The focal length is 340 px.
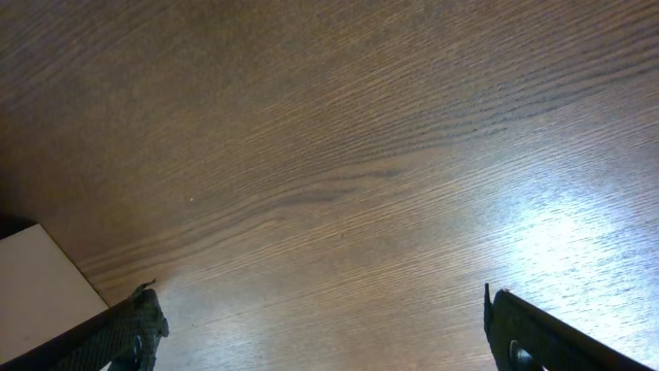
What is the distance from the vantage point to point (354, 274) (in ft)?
0.91

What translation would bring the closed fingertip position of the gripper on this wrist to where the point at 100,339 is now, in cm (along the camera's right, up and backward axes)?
(-4.7, 0.2, 2.6)

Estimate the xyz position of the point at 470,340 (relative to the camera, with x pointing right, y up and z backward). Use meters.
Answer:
(0.123, -0.134, -0.285)

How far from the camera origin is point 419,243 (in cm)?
26.1

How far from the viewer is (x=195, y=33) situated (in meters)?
0.23

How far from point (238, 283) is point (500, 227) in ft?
0.73

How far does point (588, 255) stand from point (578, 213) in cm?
3.6

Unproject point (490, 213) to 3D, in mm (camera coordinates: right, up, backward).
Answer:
(121, -22, -245)

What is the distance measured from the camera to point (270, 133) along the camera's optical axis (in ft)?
0.81

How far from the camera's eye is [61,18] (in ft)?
0.79

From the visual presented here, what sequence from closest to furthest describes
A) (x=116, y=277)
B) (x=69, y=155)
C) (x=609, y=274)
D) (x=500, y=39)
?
(x=500, y=39)
(x=609, y=274)
(x=69, y=155)
(x=116, y=277)

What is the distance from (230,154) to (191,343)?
0.21 metres

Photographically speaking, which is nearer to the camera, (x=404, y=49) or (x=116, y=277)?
(x=404, y=49)

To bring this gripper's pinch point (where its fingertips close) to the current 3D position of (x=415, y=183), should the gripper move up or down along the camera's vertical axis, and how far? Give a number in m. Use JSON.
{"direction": "up", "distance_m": 0.035}

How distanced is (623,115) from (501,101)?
7.6 centimetres

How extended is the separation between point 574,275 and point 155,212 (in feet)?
1.11

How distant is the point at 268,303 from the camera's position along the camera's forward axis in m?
0.30

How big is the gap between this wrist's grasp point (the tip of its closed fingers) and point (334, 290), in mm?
200

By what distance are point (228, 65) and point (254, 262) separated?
0.526ft

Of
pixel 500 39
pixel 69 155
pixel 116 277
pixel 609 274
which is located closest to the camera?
pixel 500 39

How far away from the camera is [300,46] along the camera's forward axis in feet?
0.74

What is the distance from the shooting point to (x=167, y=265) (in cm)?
30.3

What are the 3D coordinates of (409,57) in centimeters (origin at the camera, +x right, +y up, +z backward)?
(5.4, 8.3, -21.7)

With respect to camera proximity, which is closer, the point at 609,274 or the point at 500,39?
the point at 500,39

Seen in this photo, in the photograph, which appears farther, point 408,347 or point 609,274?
point 408,347

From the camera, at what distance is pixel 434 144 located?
9.22 inches

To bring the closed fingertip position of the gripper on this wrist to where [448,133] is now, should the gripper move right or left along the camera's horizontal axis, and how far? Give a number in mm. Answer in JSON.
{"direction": "right", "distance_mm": 84}
